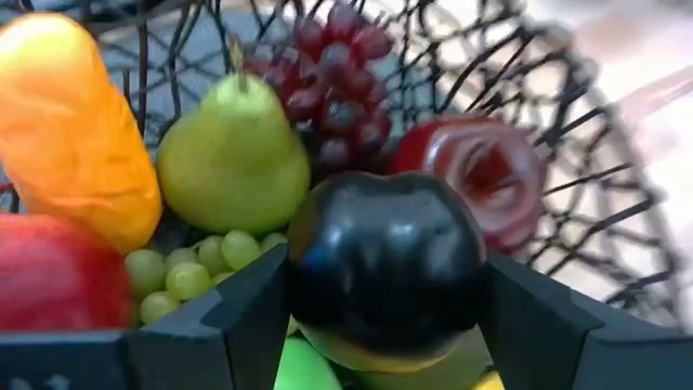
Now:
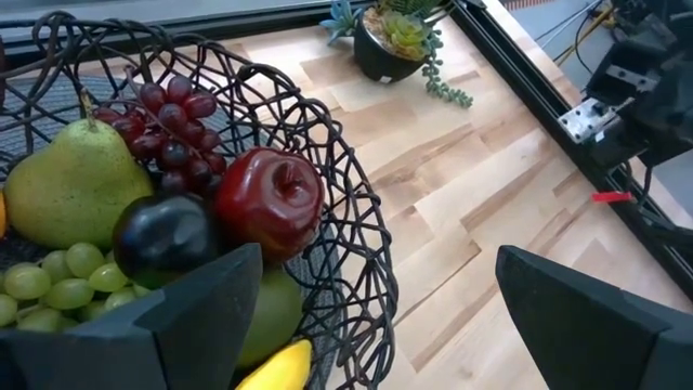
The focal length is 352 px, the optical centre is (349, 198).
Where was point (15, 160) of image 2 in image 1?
[165, 125]
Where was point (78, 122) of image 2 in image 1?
[227, 80]
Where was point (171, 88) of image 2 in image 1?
[333, 21]
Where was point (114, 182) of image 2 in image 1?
[270, 158]
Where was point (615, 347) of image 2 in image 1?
on the gripper
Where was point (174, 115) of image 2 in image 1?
[340, 62]
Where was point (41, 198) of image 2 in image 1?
[194, 178]
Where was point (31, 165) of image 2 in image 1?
[181, 137]
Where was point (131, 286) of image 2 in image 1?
hidden
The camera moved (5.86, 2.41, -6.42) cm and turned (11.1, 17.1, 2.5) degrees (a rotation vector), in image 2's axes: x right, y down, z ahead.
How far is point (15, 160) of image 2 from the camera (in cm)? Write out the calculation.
Same point in image 1: (165, 125)
Lens distortion: small
With the camera's turn undone = (165, 125) rotated by (-11.1, -17.1, -2.5) degrees = (5, 198)
Disparity in y = 198 - 160 = 38 px
Pixels from centre = 198 - 198 = 0 px
Depth = (focal length × move down - pixels from centre × move ahead) / disparity = (352 × 2.41 - 0 × (-6.42)) / 38 = (848.32 - 0) / 38 = 848.32 / 38 = 22.3 cm
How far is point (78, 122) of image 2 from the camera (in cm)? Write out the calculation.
Same point in image 1: (227, 80)
Lens distortion: small
With the camera's turn undone = (227, 80) rotated by (-11.1, -17.1, -2.5) degrees = (96, 148)
Disparity in y = 148 - 122 = 26 px
Pixels from centre = 148 - 198 = -50 px
Depth = (focal length × move down - pixels from centre × move ahead) / disparity = (352 × 2.41 - (-50) × (-6.42)) / 26 = (848.32 - 321) / 26 = 527.32 / 26 = 20.3 cm
